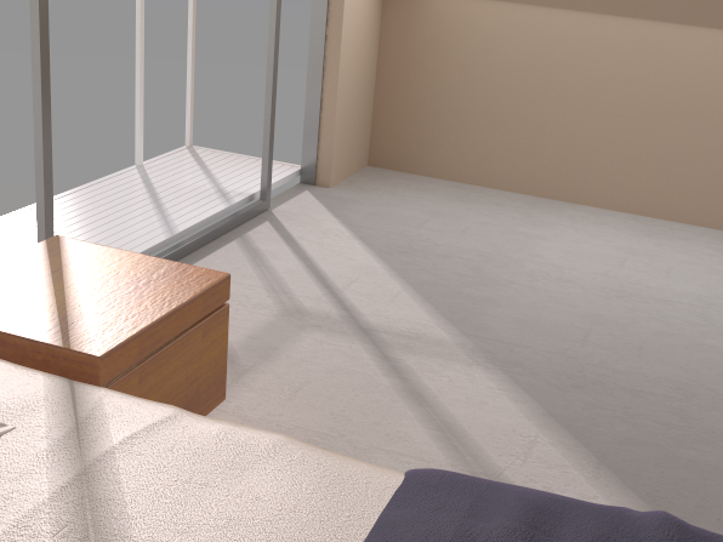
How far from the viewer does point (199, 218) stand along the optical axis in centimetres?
492

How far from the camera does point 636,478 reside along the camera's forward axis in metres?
3.19

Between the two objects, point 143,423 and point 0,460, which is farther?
point 143,423

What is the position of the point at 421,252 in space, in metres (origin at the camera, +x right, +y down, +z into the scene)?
(0.28, -0.08, 4.97)

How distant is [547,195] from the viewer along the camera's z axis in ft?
19.8

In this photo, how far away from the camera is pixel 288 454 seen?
204cm

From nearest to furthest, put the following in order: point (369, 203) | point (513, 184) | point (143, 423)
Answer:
point (143, 423), point (369, 203), point (513, 184)

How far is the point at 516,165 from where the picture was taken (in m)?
6.04

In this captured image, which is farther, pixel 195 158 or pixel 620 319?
pixel 195 158

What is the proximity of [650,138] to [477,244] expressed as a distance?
1.27 m

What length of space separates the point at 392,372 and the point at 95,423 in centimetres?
177

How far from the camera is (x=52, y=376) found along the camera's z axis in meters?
2.27

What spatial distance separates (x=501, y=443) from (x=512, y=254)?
1.87m

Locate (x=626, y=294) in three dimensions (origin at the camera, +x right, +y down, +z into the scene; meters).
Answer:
(1.16, 0.10, 4.69)

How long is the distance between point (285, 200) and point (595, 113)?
1729 millimetres

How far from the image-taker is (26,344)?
2441mm

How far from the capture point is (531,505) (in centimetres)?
188

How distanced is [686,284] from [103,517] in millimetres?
3638

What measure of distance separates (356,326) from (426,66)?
7.93ft

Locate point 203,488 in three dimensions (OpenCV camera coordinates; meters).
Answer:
(-0.28, 0.39, 1.91)

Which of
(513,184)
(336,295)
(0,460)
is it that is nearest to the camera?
(0,460)

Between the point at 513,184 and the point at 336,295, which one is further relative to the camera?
the point at 513,184

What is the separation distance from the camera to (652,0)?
553cm
